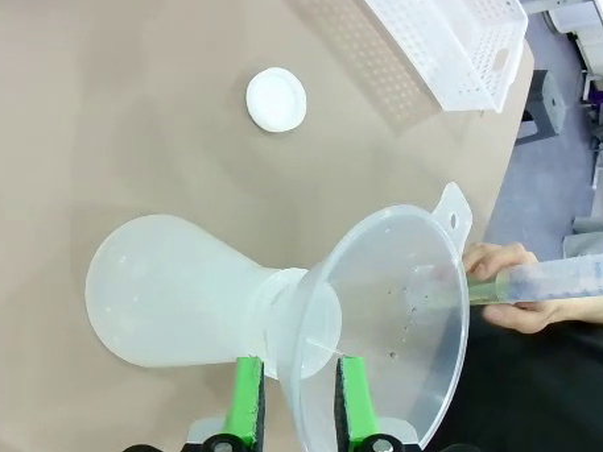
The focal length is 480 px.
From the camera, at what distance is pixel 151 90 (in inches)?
12.82

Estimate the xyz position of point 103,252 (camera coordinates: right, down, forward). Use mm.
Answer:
(-132, 16, 300)

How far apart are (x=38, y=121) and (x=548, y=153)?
2.95 meters

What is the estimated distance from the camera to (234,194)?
36.8 centimetres

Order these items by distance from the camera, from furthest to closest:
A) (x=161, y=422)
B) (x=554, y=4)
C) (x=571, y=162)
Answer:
(x=571, y=162)
(x=554, y=4)
(x=161, y=422)

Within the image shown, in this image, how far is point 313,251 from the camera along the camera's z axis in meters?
0.42

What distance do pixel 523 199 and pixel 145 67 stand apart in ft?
8.08

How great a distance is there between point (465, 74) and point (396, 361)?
384 mm

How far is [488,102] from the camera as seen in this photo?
48.9cm

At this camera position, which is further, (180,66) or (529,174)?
(529,174)

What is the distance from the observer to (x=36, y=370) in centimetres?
26.6

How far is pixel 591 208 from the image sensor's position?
10.592 ft

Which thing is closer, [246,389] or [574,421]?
[246,389]

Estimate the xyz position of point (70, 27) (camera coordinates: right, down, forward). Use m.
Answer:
(-0.157, -0.142, 0.286)

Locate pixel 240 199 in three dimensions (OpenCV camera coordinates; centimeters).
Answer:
(-4.7, -2.1, 37.1)

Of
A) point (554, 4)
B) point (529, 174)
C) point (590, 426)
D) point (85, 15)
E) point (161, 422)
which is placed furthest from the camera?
point (529, 174)

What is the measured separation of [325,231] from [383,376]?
0.24 metres

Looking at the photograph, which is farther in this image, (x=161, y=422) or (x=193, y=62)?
(x=193, y=62)

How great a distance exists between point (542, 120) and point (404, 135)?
5.790ft

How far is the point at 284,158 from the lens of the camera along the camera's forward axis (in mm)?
400

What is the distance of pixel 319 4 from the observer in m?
0.43

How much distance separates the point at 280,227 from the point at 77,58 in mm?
208

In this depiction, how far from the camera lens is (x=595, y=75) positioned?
3.15m
